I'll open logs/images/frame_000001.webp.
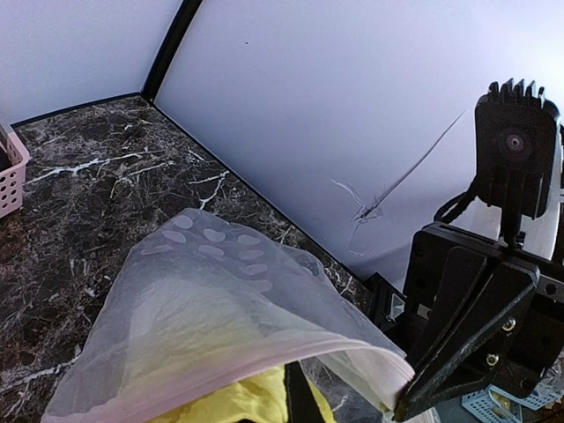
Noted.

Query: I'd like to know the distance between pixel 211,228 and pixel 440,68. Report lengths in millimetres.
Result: 496 mm
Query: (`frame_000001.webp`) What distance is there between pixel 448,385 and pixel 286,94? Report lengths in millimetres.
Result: 586 mm
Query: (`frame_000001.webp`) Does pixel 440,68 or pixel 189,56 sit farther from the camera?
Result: pixel 189,56
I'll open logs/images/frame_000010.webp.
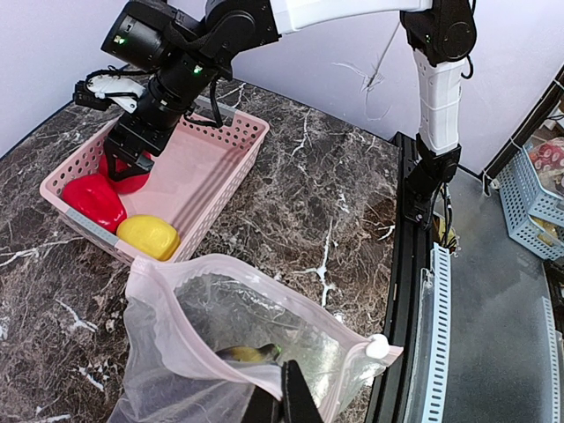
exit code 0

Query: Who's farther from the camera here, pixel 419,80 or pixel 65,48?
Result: pixel 65,48
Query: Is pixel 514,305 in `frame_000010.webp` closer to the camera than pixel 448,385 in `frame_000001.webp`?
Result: no
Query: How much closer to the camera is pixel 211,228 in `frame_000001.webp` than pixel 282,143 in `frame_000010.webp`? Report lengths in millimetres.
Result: 111 mm
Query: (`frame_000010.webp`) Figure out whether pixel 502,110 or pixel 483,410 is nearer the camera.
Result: pixel 483,410
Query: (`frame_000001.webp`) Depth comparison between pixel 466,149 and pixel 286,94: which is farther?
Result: pixel 286,94
